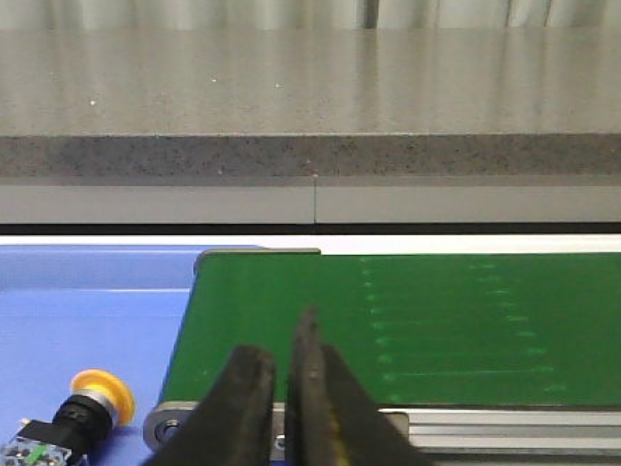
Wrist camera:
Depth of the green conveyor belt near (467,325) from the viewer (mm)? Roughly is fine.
364
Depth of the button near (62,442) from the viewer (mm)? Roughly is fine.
339
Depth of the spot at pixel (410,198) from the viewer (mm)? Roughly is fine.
619
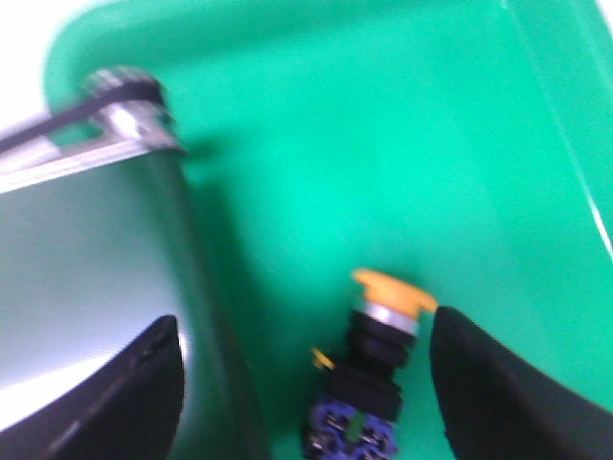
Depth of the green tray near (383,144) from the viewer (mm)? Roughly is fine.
243
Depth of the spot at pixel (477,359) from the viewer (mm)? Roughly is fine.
88
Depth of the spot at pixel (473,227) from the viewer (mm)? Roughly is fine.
238
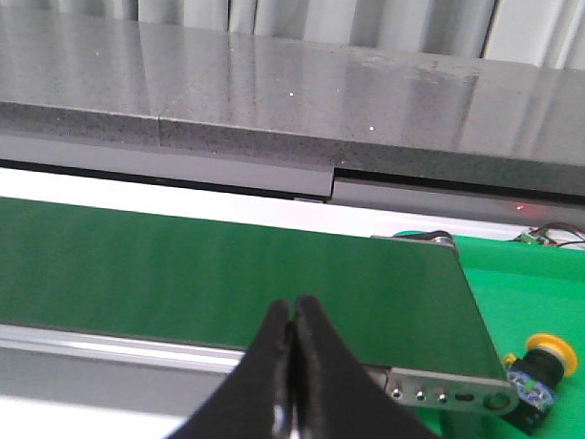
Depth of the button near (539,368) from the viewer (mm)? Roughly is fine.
355
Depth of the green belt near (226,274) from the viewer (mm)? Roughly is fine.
360
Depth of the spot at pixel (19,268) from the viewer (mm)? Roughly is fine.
345
